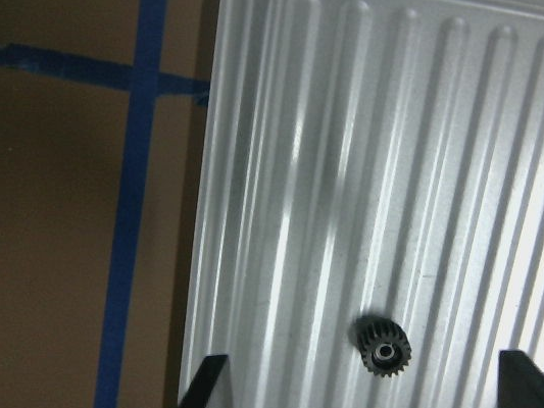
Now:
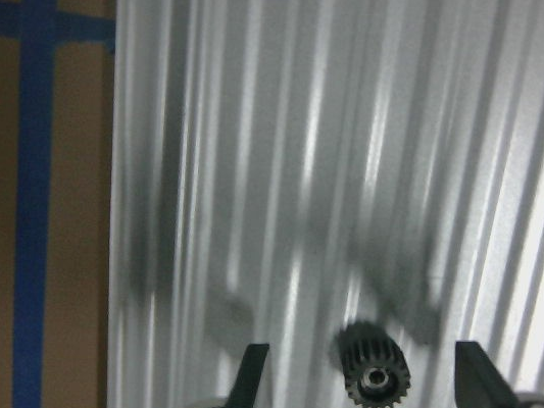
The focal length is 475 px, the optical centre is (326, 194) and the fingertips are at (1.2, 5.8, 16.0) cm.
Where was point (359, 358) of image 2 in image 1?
[373, 336]
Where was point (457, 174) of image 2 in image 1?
[449, 199]
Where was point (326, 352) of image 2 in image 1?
[346, 332]
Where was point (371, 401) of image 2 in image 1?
[380, 369]
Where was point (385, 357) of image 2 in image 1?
[392, 335]
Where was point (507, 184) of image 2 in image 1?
[485, 206]
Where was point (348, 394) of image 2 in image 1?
[363, 363]
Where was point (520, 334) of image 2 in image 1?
[494, 320]
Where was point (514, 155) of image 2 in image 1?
[491, 185]
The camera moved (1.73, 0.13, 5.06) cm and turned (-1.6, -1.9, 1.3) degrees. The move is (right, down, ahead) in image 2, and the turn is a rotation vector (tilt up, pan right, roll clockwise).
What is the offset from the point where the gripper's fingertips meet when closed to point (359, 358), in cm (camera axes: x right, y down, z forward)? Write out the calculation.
Same point in image 1: (373, 336)
Lens distortion: small
Corrected for the turn = (373, 336) rotated by (1.6, 1.9, -1.3) degrees = (392, 321)
Shift in y = 321 - 358 = -37 px
Pixels from centre = 321 - 194 = 127 px
Depth = (focal length * move down - pixels from centre * move ahead) / shift = (475 * 0.13 - 127 * 5.06) / (-37) = (61.75 - 642.62) / (-37) = -580.87 / (-37) = 15.7 cm
Right of the camera = (x - centre x) * depth / focal length = (359 - 326) * 15.7 / 475 = 1.1 cm
Down from the camera = (y - centre y) * depth / focal length = (358 - 194) * 15.7 / 475 = 5.4 cm
Offset = (right, down, depth) - fingertips = (1.1, 5.4, 15.7) - (1.2, 5.8, 16.0) = (-0.1, -0.4, -0.3) cm
Between the fingers? yes
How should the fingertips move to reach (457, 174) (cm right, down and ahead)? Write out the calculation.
Same point in image 1: (449, 199)
Lens distortion: small
Corrected for the turn = (449, 199) rotated by (1.6, 1.9, -1.3) degrees = (466, 183)
Shift in x = 466 - 457 = 9 px, too small to triangulate
Depth by eye ≈ 15.1 cm
Right of the camera = (x - centre x) * depth / focal length = (457 - 326) * 15.1 / 475 = 4.2 cm
Down from the camera = (y - centre y) * depth / focal length = (174 - 194) * 15.1 / 475 = -0.6 cm
Offset = (right, down, depth) - fingertips = (4.2, -0.6, 15.1) - (1.2, 5.8, 16.0) = (3.0, -6.4, -0.9) cm
Between the fingers? no
